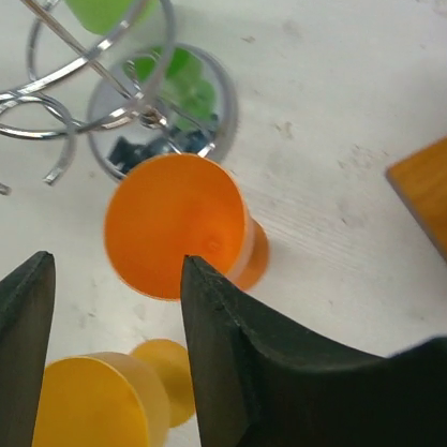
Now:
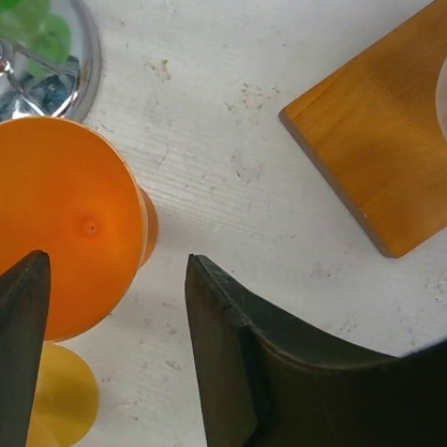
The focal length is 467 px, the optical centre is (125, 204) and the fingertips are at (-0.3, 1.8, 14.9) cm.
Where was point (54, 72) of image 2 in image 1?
[198, 127]
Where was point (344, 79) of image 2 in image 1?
[445, 147]
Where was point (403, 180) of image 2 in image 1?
out of view
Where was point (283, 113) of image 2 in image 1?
[389, 172]
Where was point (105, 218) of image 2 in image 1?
[225, 239]
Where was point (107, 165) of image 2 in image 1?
[229, 196]
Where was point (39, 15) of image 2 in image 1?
[191, 83]
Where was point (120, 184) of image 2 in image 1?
[236, 212]
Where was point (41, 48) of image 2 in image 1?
[190, 108]
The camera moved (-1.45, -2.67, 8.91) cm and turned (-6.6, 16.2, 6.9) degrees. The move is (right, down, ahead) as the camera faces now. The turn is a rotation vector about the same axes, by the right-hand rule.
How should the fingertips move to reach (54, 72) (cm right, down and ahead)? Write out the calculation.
In image 1: (198, 127)
Lens distortion: small
Corrected for the turn = (198, 127) rotated by (6.6, -16.2, -6.9) degrees = (52, 70)
Disparity in x = 52 - 54 = -2 px, too small to triangulate
Estimated depth ≈ 32.8 cm
Right of the camera = (x - centre x) · depth / focal length = (54 - 125) · 32.8 / 467 = -5.0 cm
Down from the camera = (y - centre y) · depth / focal length = (72 - 204) · 32.8 / 467 = -9.3 cm
From the fingertips = (right, down, depth) - fingertips = (-5.0, -9.3, 32.8) - (-0.3, 1.8, 14.9) = (-4.7, -11.1, 17.9) cm
Between the fingers? no
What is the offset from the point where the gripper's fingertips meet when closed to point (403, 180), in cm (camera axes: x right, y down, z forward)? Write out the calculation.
In image 1: out of view, so can't triangulate
Estimated depth ≈ 29.2 cm
Right of the camera ≈ 17.6 cm
Down from the camera ≈ -1.5 cm
From the fingertips = (right, down, depth) - fingertips = (17.6, -1.5, 29.2) - (-0.3, 1.8, 14.9) = (17.9, -3.3, 14.3) cm
Between the fingers? no
